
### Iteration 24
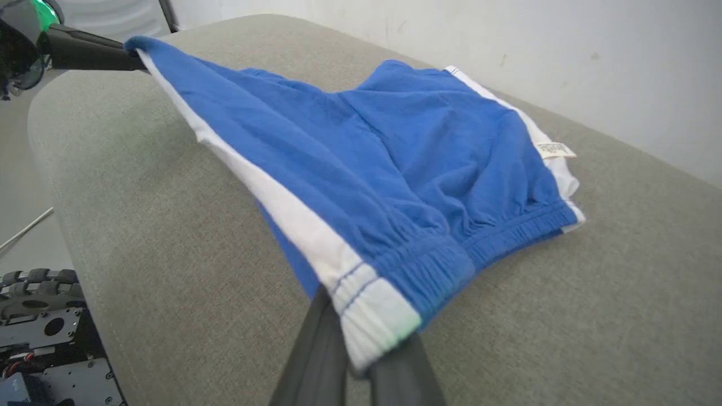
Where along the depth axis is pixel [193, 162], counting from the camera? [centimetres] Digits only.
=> 24.6

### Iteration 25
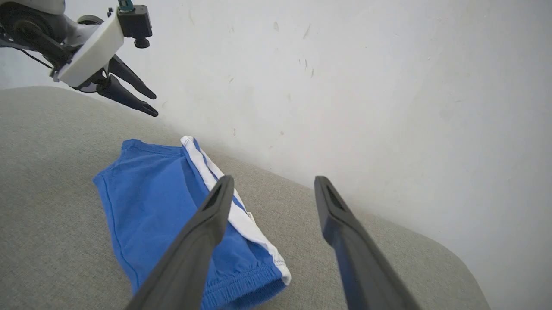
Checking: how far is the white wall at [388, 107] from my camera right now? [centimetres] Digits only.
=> 40.8
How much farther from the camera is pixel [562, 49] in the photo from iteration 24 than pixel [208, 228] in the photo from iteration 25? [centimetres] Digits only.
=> 32.3
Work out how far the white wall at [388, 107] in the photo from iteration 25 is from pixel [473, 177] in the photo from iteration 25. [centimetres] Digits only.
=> 22.3

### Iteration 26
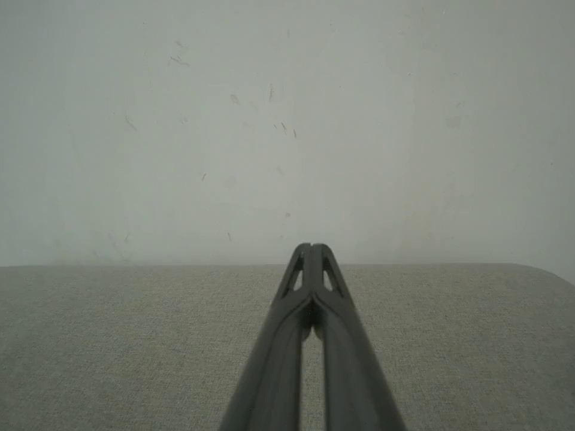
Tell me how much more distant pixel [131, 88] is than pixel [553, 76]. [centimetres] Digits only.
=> 12.1
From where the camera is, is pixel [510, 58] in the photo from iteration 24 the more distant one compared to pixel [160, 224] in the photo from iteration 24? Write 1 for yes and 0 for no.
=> 1
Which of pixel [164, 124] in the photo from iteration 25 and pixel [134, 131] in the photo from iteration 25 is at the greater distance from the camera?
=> pixel [164, 124] in the photo from iteration 25
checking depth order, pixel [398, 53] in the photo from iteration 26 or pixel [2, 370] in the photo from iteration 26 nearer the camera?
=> pixel [2, 370] in the photo from iteration 26
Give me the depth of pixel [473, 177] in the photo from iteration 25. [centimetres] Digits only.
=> 40.9
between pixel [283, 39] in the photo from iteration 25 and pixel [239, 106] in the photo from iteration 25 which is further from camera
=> pixel [239, 106] in the photo from iteration 25
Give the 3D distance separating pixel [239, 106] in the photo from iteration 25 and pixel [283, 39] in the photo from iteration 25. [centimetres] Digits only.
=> 18.5
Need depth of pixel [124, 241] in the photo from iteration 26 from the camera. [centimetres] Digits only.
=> 66.1
